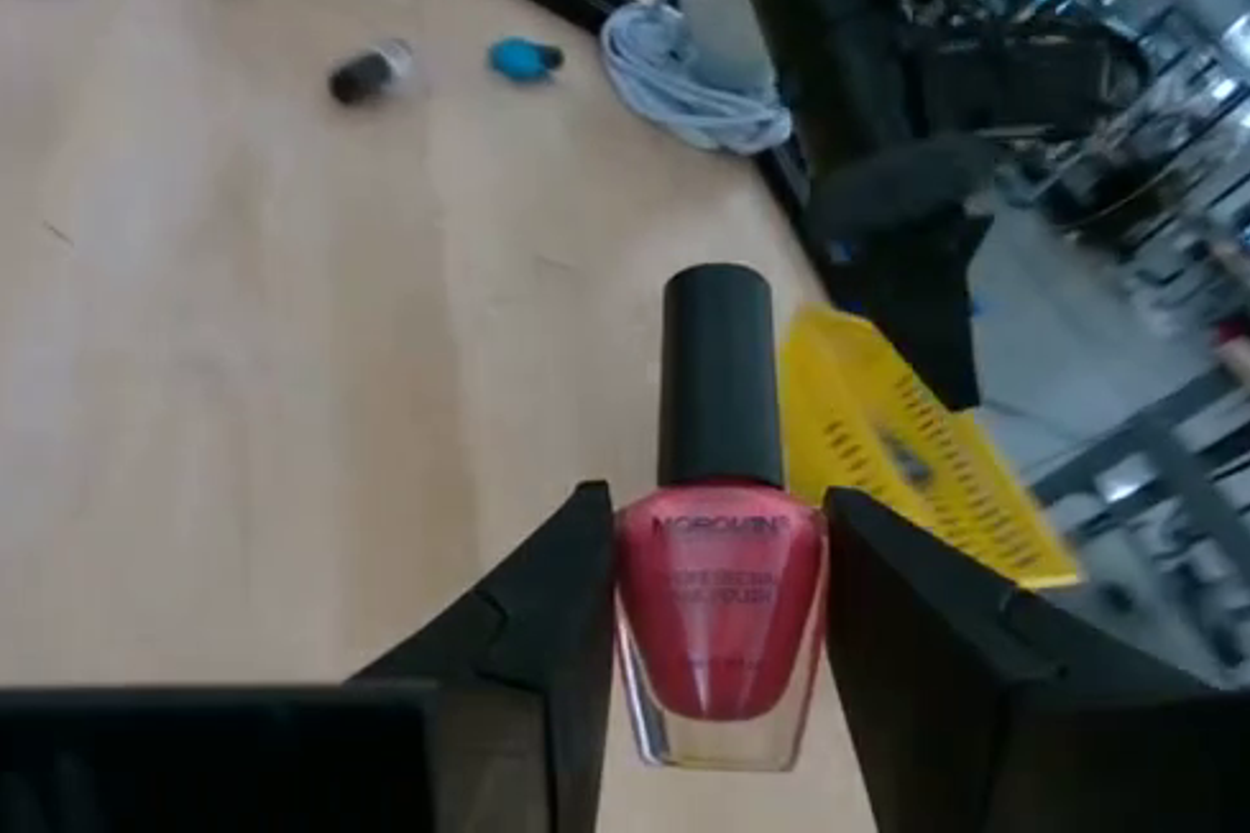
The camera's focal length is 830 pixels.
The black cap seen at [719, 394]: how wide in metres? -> about 0.014 m
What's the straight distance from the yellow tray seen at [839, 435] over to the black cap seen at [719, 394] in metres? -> about 0.272 m
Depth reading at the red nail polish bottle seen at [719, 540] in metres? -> about 0.092 m
